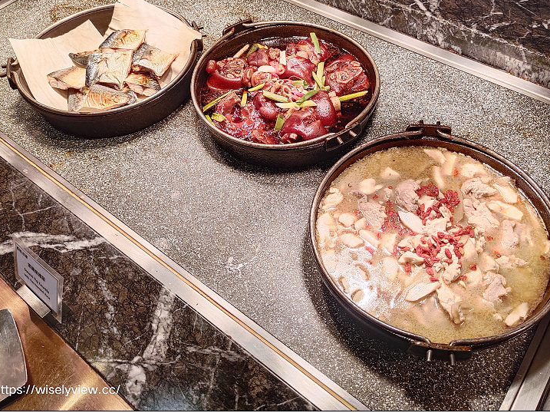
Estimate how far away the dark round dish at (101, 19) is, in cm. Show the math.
Opposite edges: (1, 66), (194, 66)
Actual size ≈ 39.7 cm
Size in the image = 194 - 1 = 193 px
Focal length ≈ 460 px
Distance = focal length * actual size / size in the image = 460 * 39.7 / 193 = 94.6 cm
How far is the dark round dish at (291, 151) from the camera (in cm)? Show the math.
Opposite edges: (190, 91), (380, 91)
Actual size ≈ 36.7 cm
Size in the image = 380 - 190 = 190 px
Distance = focal length * actual size / size in the image = 460 * 36.7 / 190 = 88.9 cm
